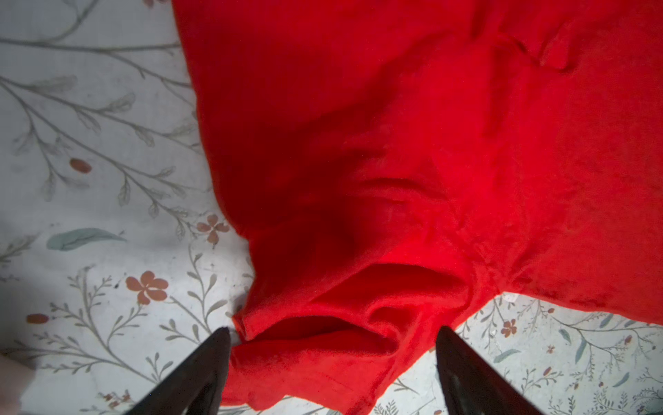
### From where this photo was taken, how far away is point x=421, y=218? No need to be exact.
Looks like 15 cm.

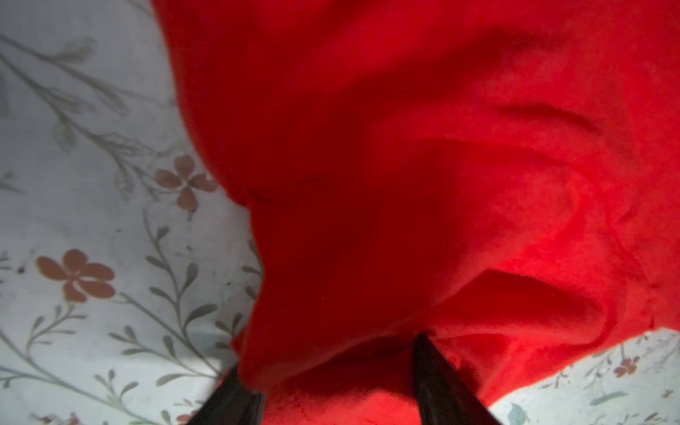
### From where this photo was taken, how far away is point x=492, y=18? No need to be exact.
Looks like 5 cm.

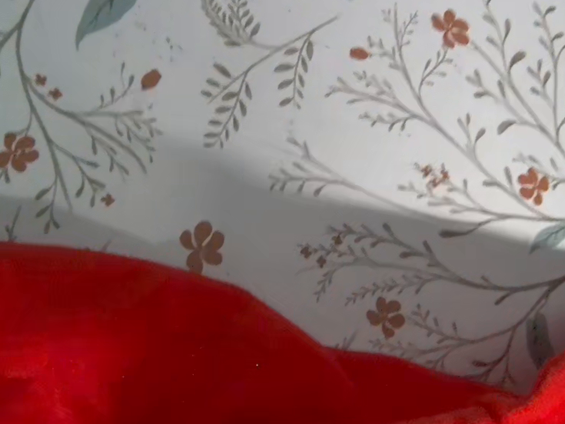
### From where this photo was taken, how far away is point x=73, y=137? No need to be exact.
Looks like 19 cm.

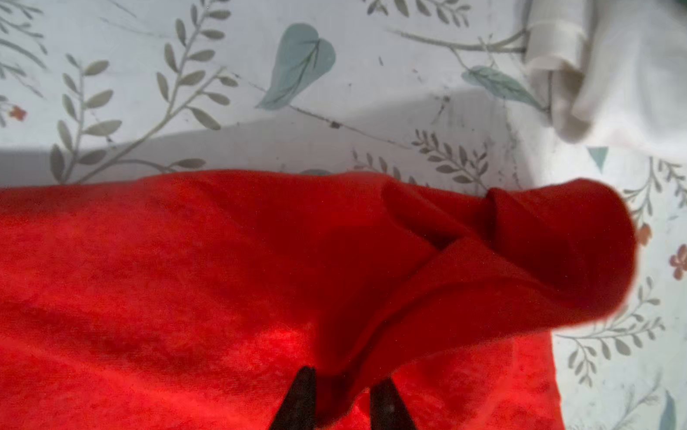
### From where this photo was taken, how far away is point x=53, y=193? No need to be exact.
Looks like 9 cm.

